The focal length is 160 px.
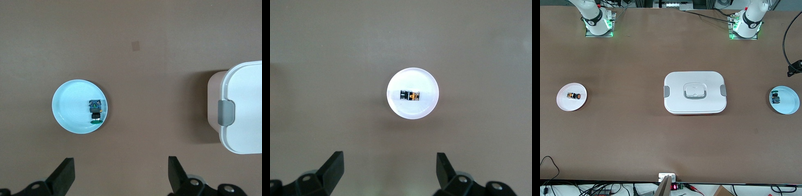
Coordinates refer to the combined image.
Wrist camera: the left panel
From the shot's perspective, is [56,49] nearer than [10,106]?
Yes

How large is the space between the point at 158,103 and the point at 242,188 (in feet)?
1.488

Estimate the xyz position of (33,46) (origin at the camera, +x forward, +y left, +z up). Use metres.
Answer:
(0.503, 0.316, 0.170)

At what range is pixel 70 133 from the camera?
55.5cm

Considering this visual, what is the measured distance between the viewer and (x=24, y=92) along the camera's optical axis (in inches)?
20.85

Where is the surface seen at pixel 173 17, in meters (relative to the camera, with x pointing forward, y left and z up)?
(0.485, -0.125, 0.254)

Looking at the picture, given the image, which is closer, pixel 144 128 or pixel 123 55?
pixel 123 55

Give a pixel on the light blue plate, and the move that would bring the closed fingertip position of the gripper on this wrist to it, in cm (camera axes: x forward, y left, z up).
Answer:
[67,111], offset (37.3, 21.0, 2.4)

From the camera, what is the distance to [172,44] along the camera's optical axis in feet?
1.639

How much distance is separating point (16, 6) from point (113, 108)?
434 millimetres

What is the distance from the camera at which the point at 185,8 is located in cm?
48.0

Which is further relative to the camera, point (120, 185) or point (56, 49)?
point (120, 185)

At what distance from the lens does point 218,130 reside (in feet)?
1.320

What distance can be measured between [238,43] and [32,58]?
2.178ft

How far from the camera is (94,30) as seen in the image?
493 mm

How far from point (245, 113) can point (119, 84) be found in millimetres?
356

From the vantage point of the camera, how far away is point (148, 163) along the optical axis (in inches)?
22.56

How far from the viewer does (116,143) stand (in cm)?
56.0
